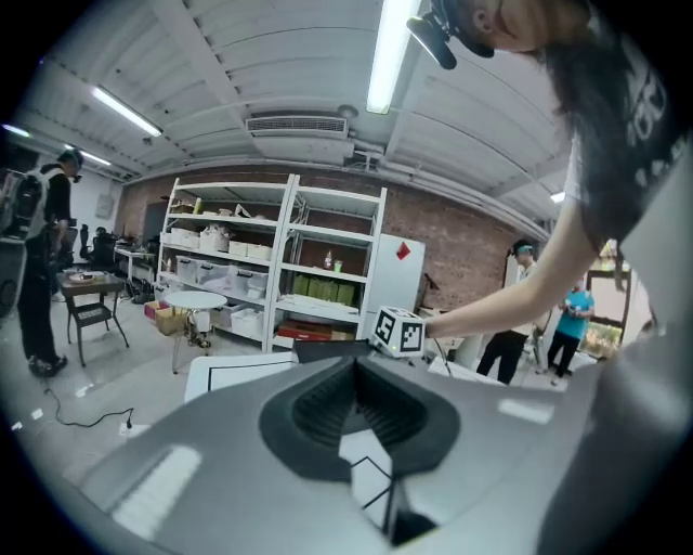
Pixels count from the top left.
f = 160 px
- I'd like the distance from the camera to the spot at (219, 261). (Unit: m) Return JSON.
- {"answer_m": 1.881}
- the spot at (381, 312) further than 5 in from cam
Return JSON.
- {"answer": true}
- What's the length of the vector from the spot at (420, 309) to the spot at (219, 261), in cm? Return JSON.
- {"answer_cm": 295.7}
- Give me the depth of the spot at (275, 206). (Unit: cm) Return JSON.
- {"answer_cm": 225.4}
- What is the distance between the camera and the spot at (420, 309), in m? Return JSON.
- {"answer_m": 2.294}
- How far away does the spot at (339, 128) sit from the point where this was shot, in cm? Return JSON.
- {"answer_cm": 152.6}
